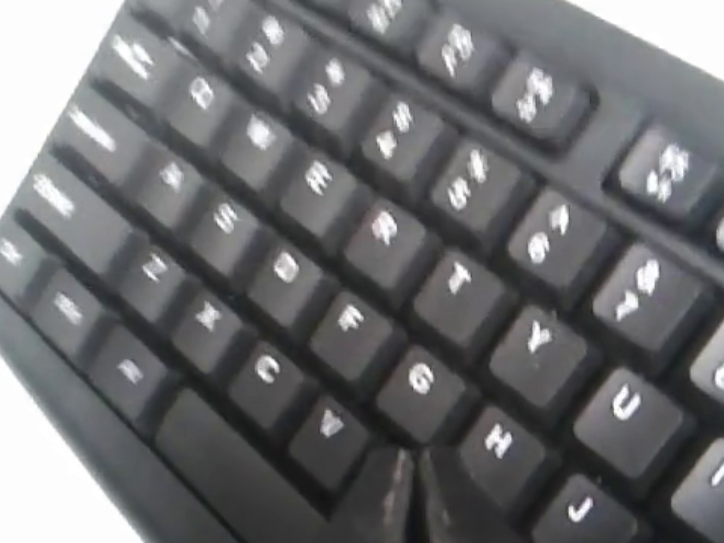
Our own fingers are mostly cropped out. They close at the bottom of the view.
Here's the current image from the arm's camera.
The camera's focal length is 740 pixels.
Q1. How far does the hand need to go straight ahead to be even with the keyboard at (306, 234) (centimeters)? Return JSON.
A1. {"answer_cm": 5}

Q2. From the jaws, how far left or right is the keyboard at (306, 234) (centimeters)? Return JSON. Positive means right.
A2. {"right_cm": -2}

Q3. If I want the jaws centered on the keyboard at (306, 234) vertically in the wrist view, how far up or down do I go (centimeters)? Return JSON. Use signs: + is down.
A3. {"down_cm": -4}

